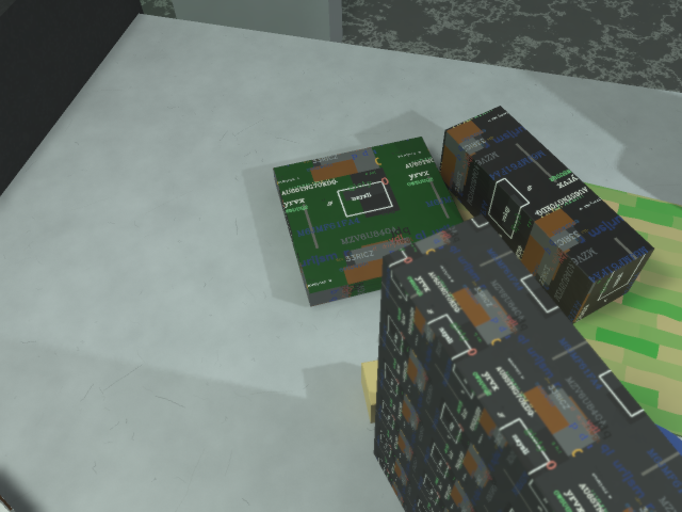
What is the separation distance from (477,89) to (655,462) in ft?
2.089

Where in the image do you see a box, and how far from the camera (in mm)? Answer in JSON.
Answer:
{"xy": [360, 213], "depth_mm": 668}

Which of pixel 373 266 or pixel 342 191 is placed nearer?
pixel 373 266

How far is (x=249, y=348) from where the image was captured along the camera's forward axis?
2.006 ft

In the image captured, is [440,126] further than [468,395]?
Yes

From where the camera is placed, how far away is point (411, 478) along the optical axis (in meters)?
0.450

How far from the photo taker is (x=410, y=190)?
685mm

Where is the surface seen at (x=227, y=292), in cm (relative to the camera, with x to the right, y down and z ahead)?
(-11.4, 3.7, 64.8)

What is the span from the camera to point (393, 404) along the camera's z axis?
0.415 meters

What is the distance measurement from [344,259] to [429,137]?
22.4cm

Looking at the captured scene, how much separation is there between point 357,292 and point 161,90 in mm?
403

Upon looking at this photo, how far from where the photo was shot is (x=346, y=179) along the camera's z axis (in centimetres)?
69.6

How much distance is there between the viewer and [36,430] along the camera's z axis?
22.41 inches

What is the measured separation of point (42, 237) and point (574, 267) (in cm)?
54.3

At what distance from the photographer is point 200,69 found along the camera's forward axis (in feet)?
2.804

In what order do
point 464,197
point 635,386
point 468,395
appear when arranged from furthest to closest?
point 464,197 → point 635,386 → point 468,395

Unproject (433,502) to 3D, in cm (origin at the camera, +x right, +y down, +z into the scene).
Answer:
(6.0, 16.0, 42.0)

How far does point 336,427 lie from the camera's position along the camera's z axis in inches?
22.21
